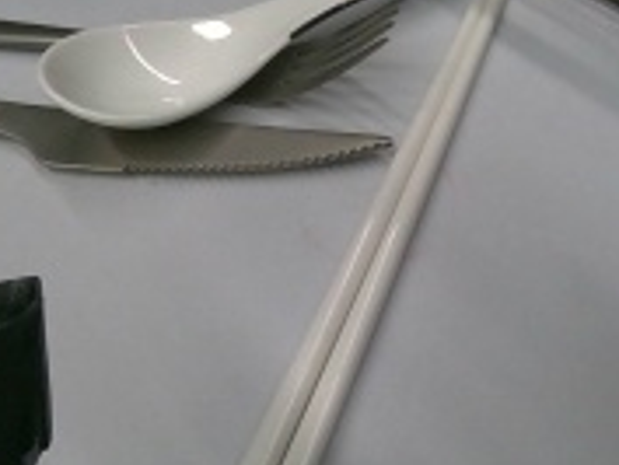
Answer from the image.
* **depth of the chopsticks at (x=347, y=344):** 0.169m.
* **camera depth of the spot at pixel (x=505, y=71):** 0.211m.
* **closest between the spot at pixel (x=176, y=169) and the spot at pixel (x=281, y=431):** The spot at pixel (x=281, y=431).
